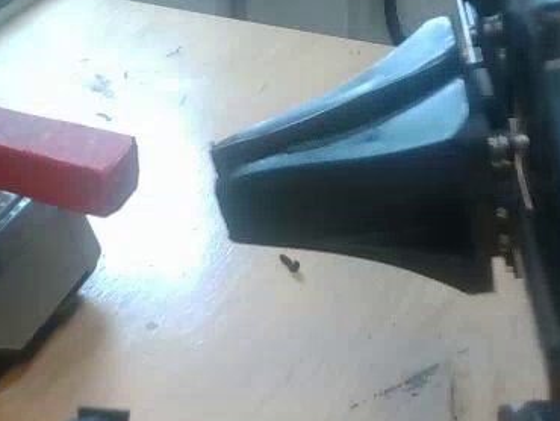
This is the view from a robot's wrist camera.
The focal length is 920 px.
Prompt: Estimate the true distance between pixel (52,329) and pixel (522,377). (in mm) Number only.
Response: 210

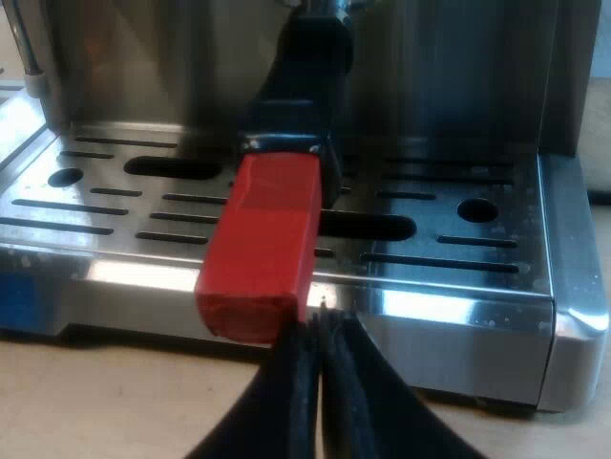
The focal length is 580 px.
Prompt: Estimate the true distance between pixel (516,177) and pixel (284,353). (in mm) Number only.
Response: 232

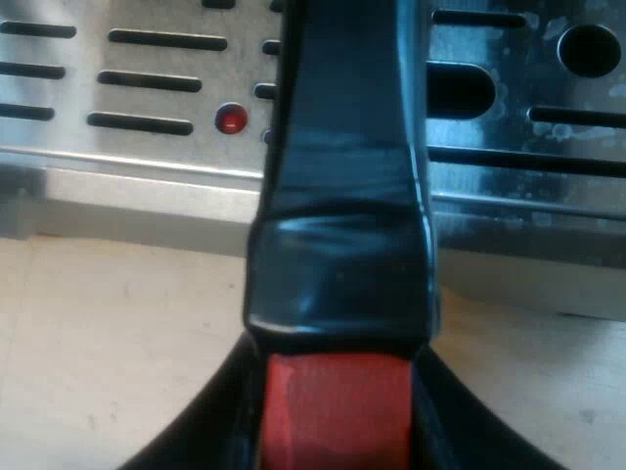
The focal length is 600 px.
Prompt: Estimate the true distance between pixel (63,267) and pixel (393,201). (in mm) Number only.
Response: 203

